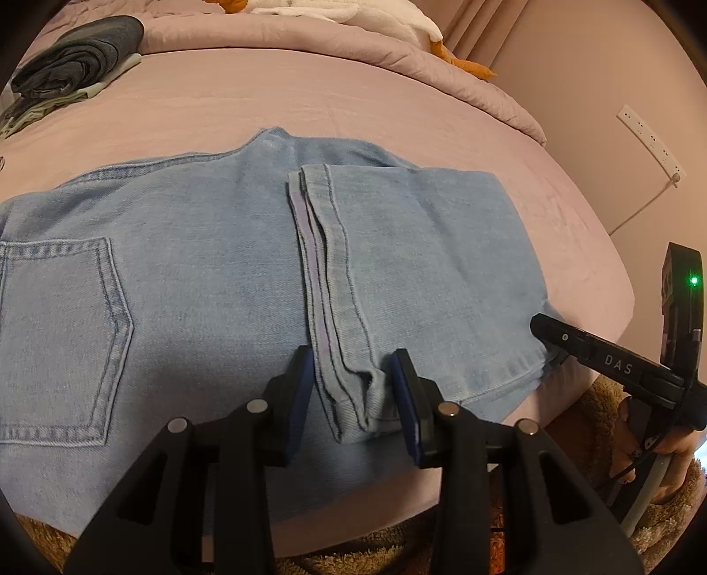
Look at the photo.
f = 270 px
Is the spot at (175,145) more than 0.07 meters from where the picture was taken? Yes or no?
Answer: Yes
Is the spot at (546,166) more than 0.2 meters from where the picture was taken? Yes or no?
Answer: Yes
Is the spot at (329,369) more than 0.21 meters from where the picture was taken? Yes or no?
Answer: No
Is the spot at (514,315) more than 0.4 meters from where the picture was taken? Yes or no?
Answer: No
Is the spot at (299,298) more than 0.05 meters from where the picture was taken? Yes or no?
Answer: Yes
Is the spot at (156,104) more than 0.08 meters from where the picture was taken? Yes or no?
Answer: Yes
